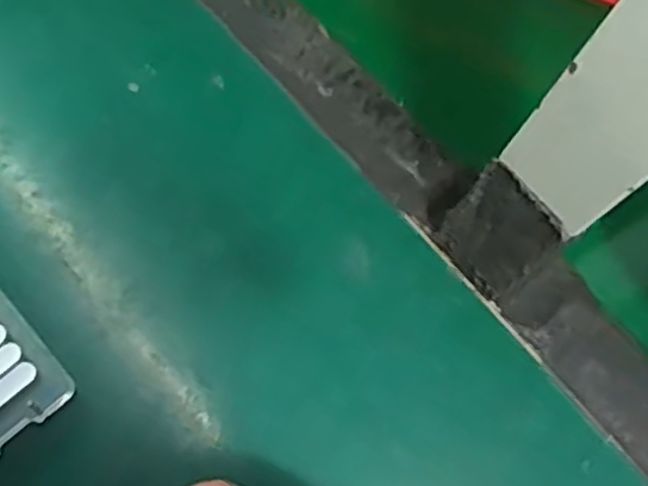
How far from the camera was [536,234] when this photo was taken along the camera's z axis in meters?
0.303

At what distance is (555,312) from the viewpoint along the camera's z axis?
37.1 centimetres

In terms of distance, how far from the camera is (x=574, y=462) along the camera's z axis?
1.153 ft

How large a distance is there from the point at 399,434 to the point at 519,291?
90 mm

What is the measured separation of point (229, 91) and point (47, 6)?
11.9 centimetres

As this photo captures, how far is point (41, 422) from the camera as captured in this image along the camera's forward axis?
32.9 centimetres

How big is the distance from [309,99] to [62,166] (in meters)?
0.135

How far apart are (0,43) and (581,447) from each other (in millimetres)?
364

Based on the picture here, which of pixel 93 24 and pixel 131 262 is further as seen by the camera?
pixel 93 24

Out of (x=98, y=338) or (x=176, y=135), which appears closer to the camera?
(x=98, y=338)

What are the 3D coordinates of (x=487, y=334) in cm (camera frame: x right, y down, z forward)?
(7.7, 4.4, 36.5)

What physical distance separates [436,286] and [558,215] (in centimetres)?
9.5

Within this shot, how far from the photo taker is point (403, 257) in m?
0.370

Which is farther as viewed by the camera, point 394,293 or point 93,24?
point 93,24

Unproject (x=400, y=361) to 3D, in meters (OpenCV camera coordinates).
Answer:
(0.036, 0.057, 0.360)

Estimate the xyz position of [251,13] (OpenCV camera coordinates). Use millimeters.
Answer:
(-41, -128, 416)

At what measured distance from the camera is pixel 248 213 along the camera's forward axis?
37.5 centimetres

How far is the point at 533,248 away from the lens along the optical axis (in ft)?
1.019

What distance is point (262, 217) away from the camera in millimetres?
374

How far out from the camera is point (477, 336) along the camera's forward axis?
364 mm

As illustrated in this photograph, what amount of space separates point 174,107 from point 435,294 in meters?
0.167
